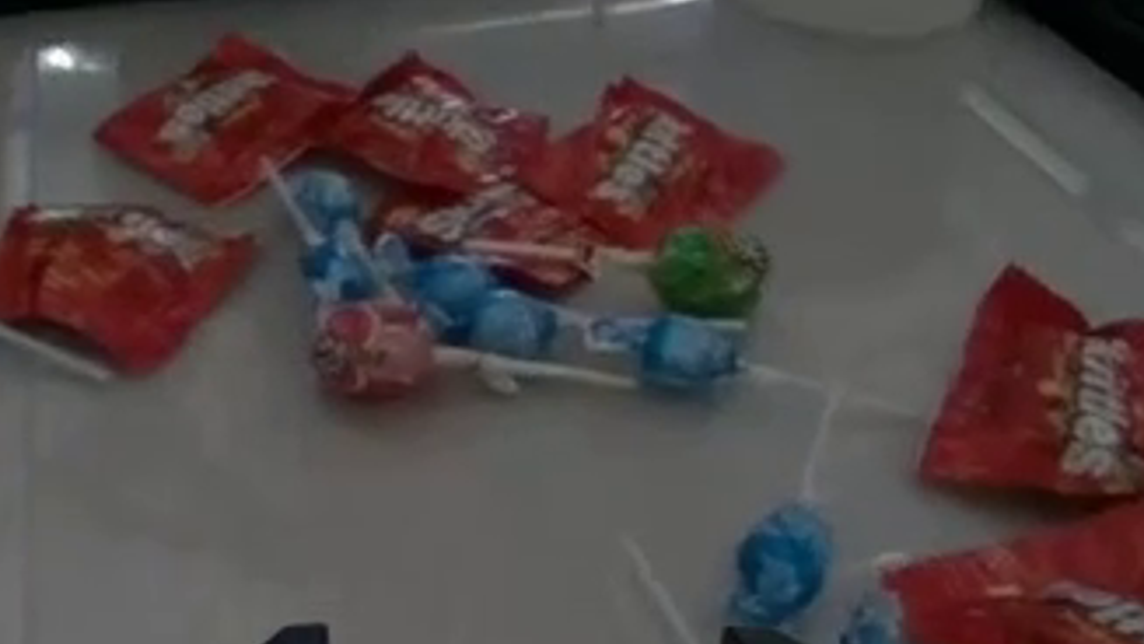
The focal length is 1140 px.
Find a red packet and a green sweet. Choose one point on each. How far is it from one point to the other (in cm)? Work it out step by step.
Red packet: pixel (1093, 407), depth ≈ 28.8 cm
Green sweet: pixel (711, 264), depth ≈ 31.9 cm
Gap across the image ≈ 9.9 cm
Depth gap = 31.9 - 28.8 = 3.1 cm
Total distance = √(gap across the image² + depth gap²) = √(9.9² + 3.1²) = 10.4 cm
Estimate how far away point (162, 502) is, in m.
0.28
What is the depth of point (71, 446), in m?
0.30
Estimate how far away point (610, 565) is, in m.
0.27
